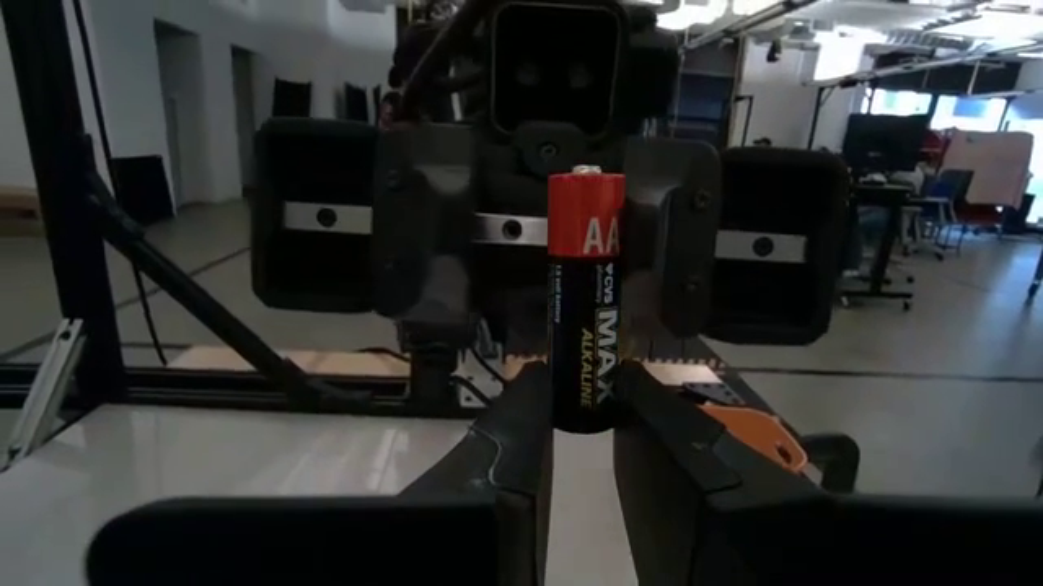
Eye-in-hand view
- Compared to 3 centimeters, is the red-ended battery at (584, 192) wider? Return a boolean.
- false
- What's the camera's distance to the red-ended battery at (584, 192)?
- 10.2 centimeters
